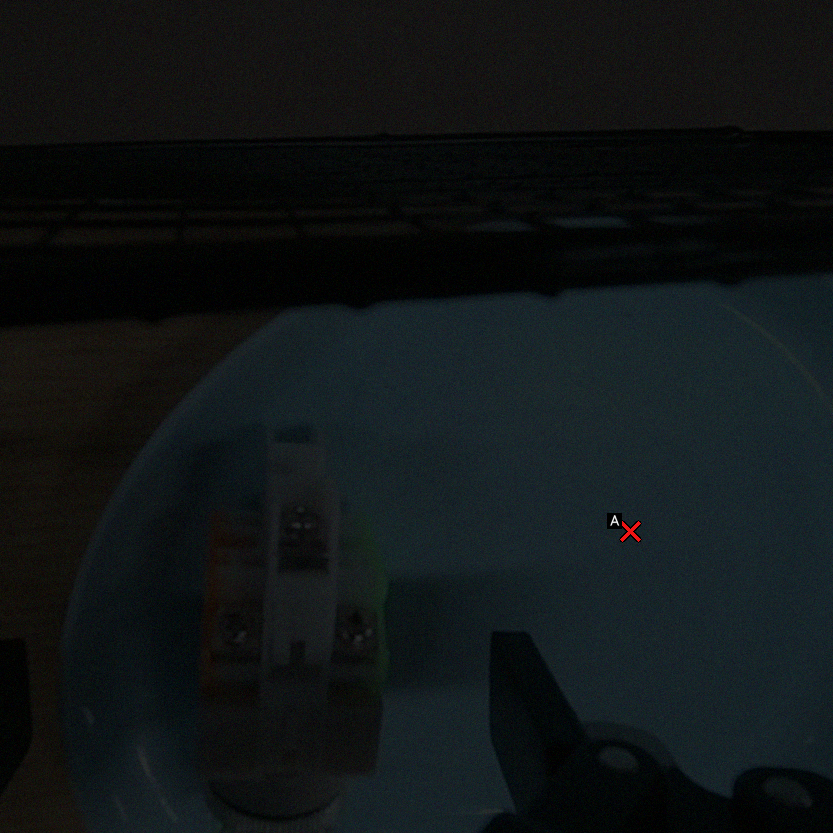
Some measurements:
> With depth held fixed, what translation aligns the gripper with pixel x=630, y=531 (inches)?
Right: 3.1 inches and up: 1.0 inches
